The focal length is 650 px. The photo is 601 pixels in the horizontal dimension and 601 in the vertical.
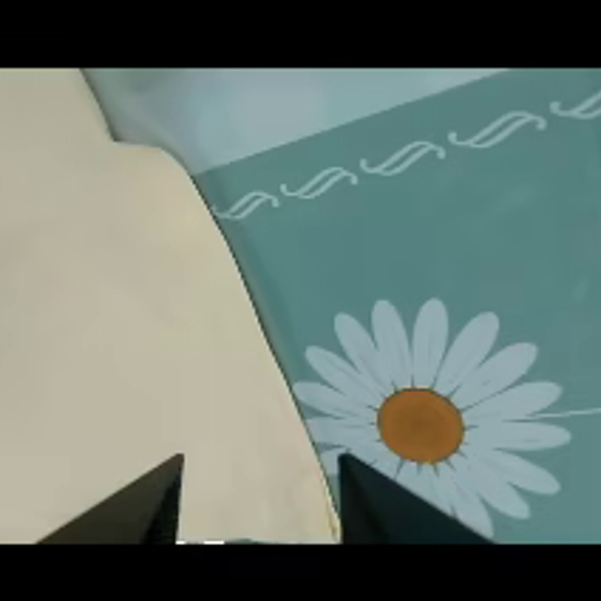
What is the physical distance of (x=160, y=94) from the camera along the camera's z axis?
286 millimetres

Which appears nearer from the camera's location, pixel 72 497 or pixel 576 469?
pixel 576 469

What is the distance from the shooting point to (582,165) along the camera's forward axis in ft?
0.800

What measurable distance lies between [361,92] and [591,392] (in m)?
0.150

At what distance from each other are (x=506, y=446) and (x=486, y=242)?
0.091 metres

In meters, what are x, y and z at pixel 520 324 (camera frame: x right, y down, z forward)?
(0.088, 0.010, 0.268)

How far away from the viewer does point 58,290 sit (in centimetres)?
33.7

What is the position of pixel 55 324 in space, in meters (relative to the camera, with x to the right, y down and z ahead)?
(-0.133, 0.013, 0.344)

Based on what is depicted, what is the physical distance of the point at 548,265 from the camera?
0.845ft

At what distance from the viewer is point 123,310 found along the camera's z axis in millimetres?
328

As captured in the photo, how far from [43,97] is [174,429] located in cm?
17.6

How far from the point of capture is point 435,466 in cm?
29.9

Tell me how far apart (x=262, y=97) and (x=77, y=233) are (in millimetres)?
119

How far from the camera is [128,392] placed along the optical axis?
1.120ft

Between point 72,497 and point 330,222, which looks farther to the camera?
point 72,497

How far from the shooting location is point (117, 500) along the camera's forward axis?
15.0cm

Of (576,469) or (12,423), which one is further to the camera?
(12,423)

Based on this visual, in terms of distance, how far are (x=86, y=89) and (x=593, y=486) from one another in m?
0.282

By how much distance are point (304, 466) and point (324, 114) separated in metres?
0.167

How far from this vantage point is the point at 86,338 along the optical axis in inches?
13.38

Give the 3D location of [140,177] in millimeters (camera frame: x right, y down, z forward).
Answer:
(-75, -58, 303)
